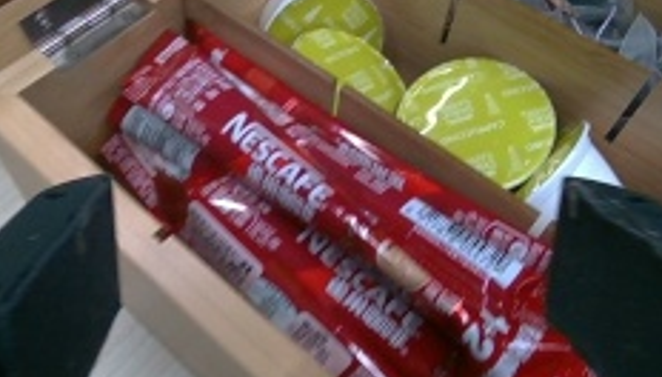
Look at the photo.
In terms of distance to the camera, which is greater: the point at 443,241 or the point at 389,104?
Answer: The point at 389,104
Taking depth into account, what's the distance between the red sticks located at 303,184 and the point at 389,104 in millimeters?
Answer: Approximately 88 mm
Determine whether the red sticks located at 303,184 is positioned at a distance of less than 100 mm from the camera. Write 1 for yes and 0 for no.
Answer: 0
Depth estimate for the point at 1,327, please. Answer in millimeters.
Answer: Approximately 62 mm
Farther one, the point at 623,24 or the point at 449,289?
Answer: The point at 623,24
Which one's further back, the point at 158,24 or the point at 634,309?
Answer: The point at 158,24
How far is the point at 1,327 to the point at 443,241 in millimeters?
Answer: Approximately 119 mm
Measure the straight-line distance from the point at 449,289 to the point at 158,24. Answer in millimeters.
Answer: Approximately 133 mm
